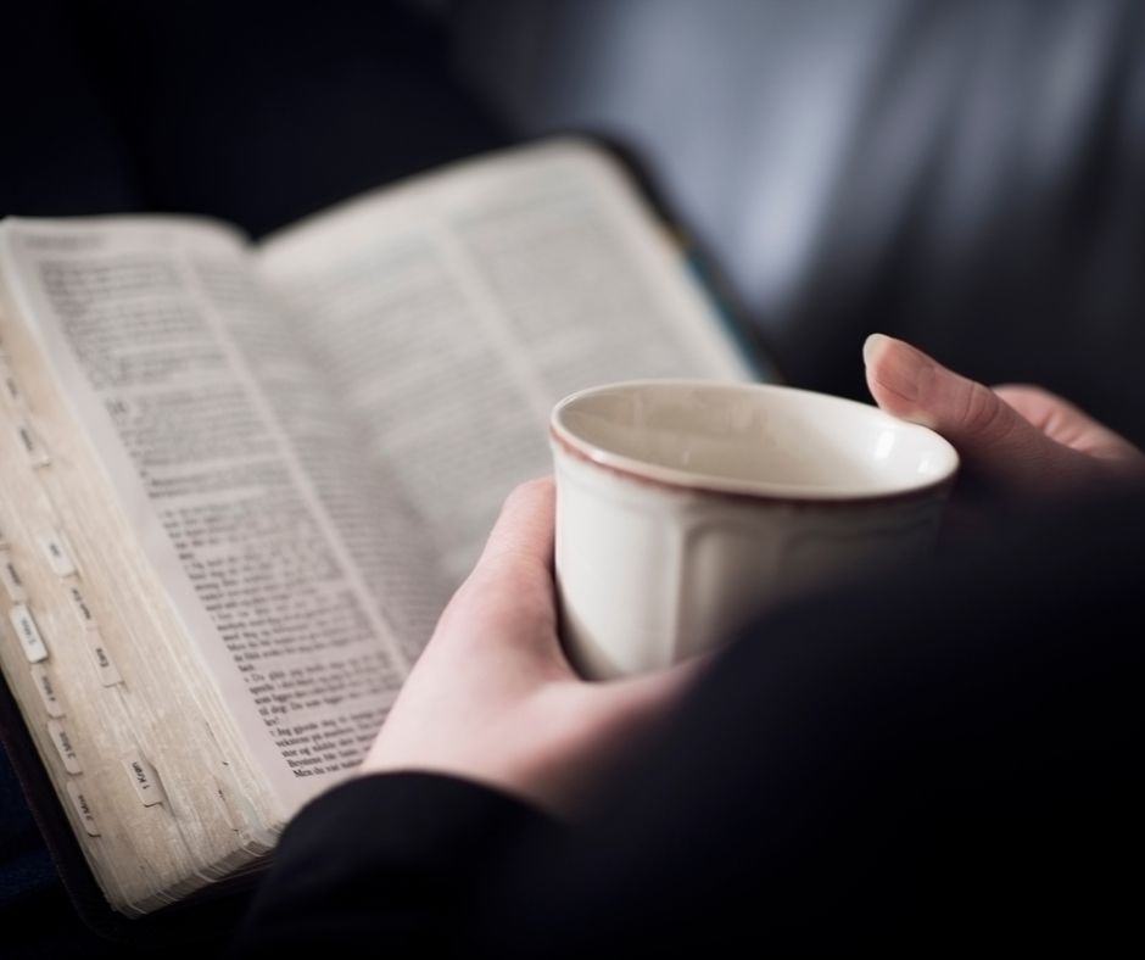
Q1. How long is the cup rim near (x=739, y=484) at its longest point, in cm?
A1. close to 8.4 cm

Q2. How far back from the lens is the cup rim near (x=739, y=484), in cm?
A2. Depth: 35.8 cm.

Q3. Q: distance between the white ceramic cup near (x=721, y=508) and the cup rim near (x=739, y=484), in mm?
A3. I'd say 7 mm.

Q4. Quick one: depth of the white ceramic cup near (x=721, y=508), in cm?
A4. It's about 36.1 cm away.

